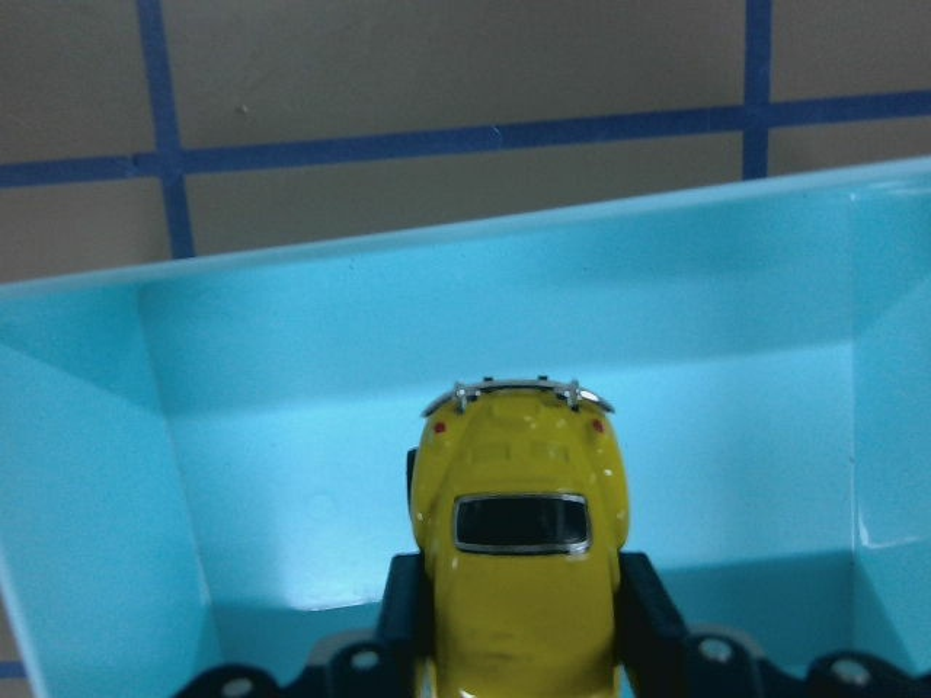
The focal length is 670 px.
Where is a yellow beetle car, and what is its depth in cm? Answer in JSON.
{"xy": [515, 471], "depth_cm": 14.1}
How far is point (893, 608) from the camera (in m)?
0.292
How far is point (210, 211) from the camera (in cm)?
28.3
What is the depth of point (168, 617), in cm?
29.1
